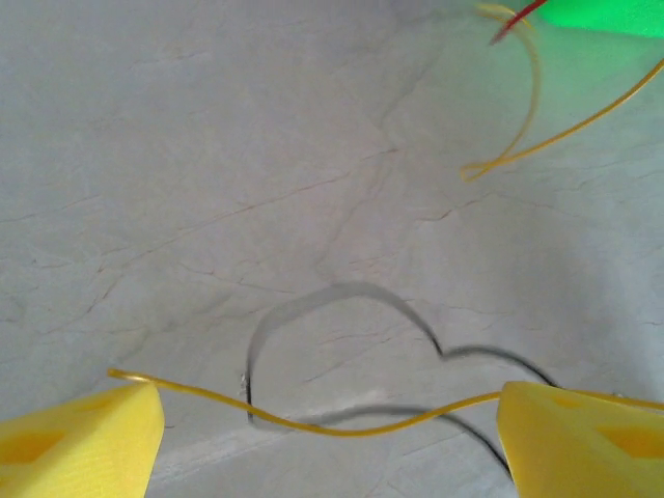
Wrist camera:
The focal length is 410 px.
[request] Please report the left/right offset of the green basket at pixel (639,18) from the gripper. Give it in m.
[reply] 0.217 m right
[request] How far into the scene is the green basket, counting from the camera? Give it in m.
[reply] 0.281 m
